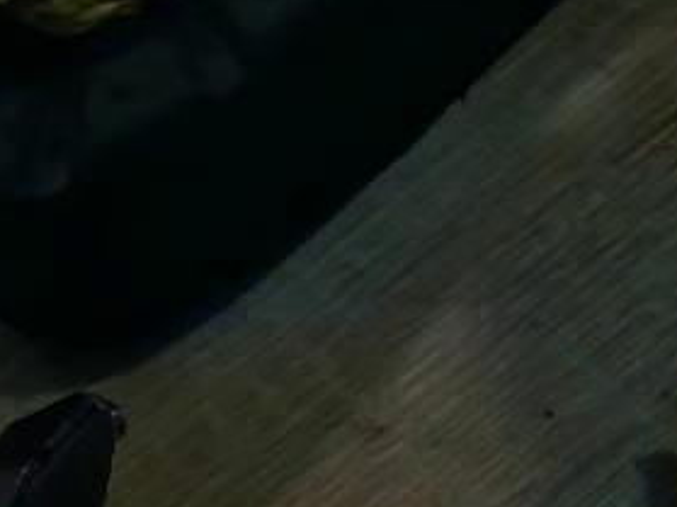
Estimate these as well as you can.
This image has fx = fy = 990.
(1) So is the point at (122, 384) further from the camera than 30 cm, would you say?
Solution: No
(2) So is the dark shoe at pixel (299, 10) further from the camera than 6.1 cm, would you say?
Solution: Yes
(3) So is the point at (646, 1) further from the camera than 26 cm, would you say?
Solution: No
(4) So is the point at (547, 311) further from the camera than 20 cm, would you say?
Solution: No
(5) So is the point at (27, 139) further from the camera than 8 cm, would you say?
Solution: Yes
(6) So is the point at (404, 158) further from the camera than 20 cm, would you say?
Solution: No
